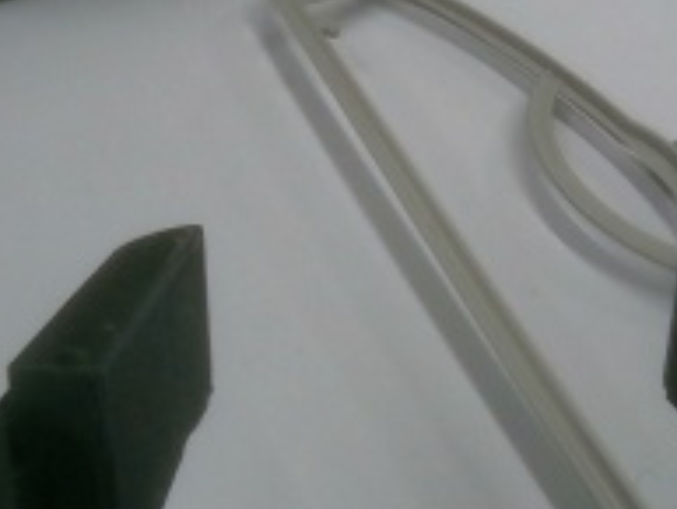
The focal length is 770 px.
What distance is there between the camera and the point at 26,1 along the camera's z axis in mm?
349

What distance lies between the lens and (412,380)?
0.741ft

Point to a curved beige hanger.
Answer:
(454, 103)

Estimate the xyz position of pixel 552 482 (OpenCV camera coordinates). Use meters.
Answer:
(0.058, 0.062, 0.206)

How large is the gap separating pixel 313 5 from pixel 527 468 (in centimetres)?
22.2

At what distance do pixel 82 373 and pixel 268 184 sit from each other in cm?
21.3

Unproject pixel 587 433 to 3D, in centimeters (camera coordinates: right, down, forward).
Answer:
(6.9, 4.9, 21.0)

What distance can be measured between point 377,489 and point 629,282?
0.111 metres

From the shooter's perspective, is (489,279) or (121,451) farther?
(489,279)

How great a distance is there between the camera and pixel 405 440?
21.4cm

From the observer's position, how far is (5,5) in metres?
0.348

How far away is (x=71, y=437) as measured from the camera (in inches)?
2.68

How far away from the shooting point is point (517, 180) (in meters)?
0.279

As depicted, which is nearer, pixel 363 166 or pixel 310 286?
pixel 310 286

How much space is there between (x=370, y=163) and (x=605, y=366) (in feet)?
0.366

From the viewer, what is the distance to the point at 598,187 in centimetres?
27.7

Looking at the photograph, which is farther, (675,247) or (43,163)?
(43,163)

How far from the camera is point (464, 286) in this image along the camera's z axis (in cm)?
24.4
